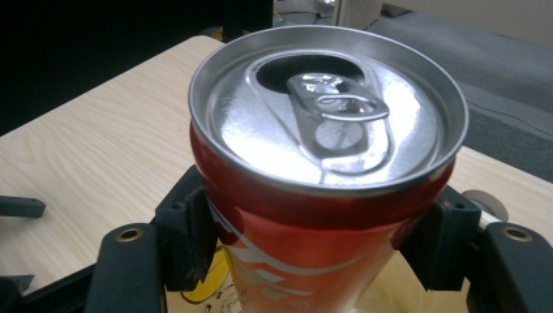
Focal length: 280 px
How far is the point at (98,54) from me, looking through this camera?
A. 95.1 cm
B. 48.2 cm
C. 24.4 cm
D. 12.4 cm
A. 95.1 cm
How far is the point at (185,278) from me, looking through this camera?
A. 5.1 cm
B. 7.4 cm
B. 7.4 cm
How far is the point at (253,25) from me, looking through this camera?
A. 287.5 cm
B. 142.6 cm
B. 142.6 cm
